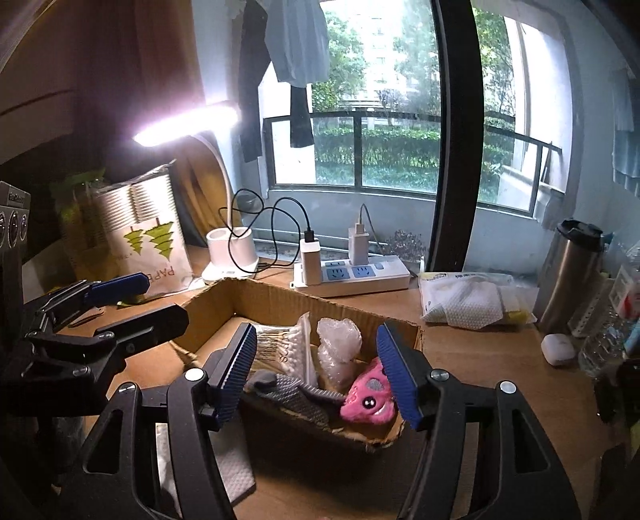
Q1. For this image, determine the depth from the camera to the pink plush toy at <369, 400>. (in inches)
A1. The camera is 7.4 inches from the pink plush toy at <369, 400>.

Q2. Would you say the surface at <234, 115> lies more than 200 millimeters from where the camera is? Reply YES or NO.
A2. YES

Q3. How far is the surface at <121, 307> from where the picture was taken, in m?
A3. I'd estimate 0.354 meters.

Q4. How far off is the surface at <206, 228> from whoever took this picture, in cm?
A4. It's about 49.7 centimeters away.

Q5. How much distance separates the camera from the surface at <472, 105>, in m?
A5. Approximately 0.296 meters.

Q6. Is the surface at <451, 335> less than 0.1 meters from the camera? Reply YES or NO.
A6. NO

